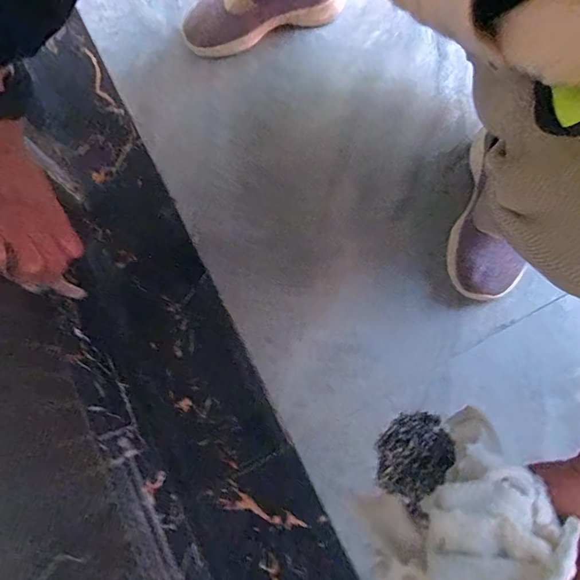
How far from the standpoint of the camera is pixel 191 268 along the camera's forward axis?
1.724 ft

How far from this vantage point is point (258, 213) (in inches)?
21.37

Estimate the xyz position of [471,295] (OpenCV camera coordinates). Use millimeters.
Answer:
(222, 7, 484)

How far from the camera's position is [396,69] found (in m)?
0.59

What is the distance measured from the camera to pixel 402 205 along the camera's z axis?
54.0 cm

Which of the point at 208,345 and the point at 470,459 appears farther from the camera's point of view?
the point at 208,345

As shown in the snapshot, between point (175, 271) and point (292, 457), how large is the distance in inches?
10.96

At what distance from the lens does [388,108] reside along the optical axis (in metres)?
0.58

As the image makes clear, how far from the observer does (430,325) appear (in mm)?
505

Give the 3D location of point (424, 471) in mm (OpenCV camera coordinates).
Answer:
(82, 111, 241)

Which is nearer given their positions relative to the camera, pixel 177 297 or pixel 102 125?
pixel 177 297

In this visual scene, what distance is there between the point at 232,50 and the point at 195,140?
16.1 centimetres

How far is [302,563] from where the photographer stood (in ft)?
1.46

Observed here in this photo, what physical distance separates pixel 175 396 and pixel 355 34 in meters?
0.58

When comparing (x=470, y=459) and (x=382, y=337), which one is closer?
(x=470, y=459)

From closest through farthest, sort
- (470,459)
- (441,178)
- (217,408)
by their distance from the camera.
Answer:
(470,459) < (217,408) < (441,178)

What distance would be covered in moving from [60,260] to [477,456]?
15.23 inches

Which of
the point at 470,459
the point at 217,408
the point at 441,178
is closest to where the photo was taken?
the point at 470,459

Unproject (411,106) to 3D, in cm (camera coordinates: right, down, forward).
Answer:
(17.7, -26.8, 57.9)

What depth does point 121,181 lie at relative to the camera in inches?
21.90

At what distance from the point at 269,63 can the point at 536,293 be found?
0.49 metres

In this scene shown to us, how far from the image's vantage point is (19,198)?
1.158ft

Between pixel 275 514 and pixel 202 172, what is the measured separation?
0.45 m
